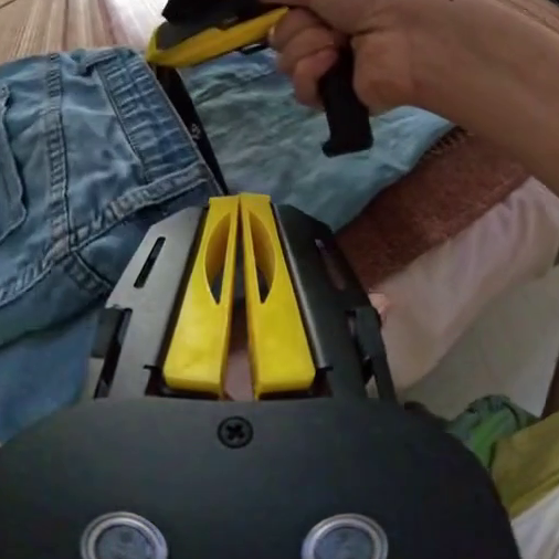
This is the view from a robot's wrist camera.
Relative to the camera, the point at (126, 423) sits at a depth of 5.4 centimeters.
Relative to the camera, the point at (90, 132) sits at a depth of 30.2 centimeters.
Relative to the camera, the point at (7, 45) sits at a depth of 55.3 centimeters.
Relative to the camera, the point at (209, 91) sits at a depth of 38.3 centimeters.
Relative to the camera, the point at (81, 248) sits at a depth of 26.7 centimeters.
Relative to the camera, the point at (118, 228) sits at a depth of 27.5 centimeters.
